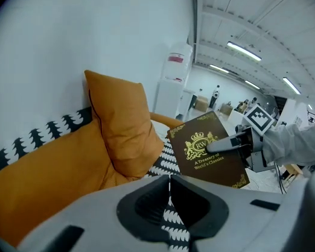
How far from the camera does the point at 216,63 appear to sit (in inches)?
150.28

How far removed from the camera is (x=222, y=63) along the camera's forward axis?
11.519ft

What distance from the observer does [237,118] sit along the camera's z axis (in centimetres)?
313.3

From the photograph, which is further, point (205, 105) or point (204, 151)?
point (205, 105)

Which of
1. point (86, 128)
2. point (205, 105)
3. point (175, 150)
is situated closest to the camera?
point (175, 150)

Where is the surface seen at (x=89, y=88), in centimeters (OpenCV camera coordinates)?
(-26.8, -14.7, 30.7)

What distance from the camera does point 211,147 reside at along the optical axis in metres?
0.192

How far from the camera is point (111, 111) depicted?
34.9cm

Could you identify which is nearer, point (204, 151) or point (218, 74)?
point (204, 151)

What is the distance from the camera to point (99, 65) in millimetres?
339

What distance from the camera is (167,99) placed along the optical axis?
3.578 ft

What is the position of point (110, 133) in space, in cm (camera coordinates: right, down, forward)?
(-18.8, 2.9, 35.0)

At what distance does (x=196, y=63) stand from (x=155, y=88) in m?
5.345

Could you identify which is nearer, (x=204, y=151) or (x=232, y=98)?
(x=204, y=151)

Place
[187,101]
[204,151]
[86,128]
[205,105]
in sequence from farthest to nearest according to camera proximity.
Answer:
[205,105]
[187,101]
[86,128]
[204,151]

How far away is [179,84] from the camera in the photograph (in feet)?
3.186

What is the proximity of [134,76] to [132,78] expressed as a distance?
2.7cm

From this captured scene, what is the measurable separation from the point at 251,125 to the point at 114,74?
60.7 cm

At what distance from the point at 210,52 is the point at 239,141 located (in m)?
4.840

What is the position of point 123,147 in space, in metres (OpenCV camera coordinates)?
(-0.145, 0.089, 0.371)

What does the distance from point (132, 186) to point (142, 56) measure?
78.8 cm

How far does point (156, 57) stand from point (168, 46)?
1.129 ft

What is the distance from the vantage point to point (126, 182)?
0.333 meters
